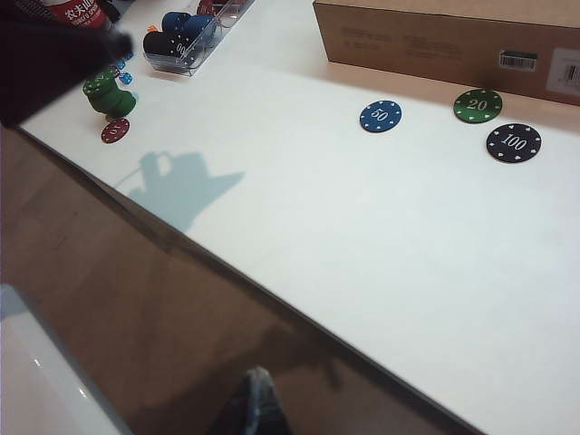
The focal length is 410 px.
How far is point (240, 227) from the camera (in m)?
0.368
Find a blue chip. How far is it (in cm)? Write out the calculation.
Pixel: (381, 115)
Edges: (360, 116), (401, 116)
Apparent span = 401 - 360 = 41 px
Actual span: about 3.8 cm
Depth = focal length * actual span / apparent span = 410 * 3.8 / 41 = 38.0 cm
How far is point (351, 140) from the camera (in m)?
0.382
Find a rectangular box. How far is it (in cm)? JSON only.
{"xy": [508, 45], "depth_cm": 32.1}
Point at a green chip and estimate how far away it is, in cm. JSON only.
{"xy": [476, 106], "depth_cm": 35.6}
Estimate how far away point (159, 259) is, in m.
1.210
